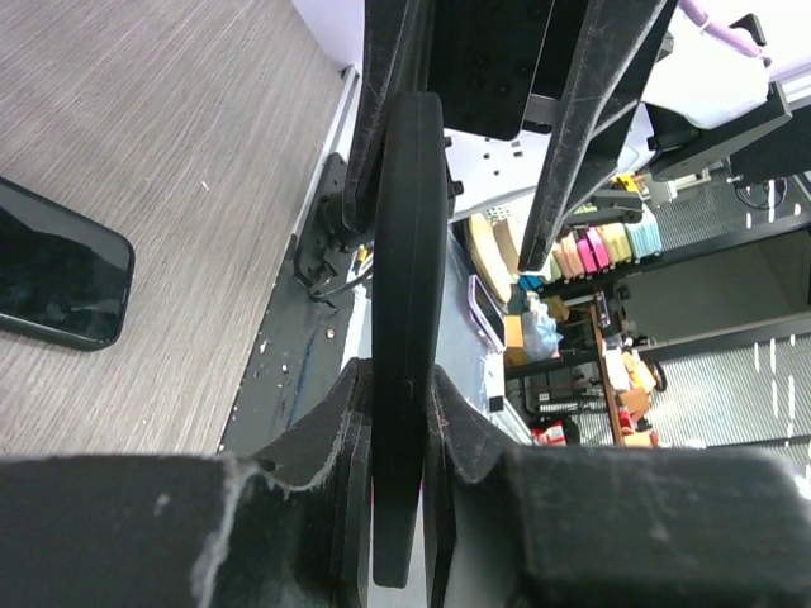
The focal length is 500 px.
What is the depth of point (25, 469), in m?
0.033
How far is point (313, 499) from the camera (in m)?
0.045
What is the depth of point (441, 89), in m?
0.182
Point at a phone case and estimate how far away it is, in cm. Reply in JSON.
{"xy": [406, 253], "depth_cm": 8.2}
